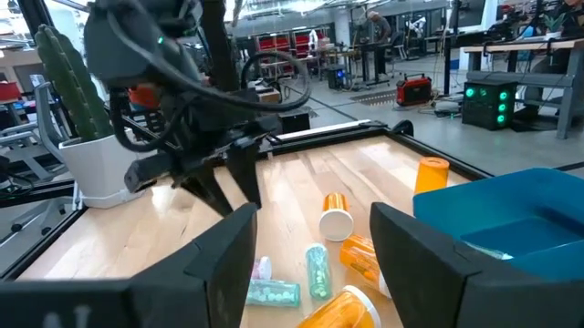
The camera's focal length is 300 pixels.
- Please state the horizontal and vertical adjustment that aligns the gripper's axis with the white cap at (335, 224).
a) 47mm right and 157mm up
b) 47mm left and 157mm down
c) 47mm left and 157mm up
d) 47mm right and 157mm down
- d
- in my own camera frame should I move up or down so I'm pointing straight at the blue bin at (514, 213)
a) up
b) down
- b
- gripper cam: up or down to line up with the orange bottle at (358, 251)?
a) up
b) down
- b
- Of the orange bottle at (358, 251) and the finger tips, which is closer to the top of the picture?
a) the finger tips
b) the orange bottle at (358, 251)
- a
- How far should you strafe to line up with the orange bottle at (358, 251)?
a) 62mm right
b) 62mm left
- a
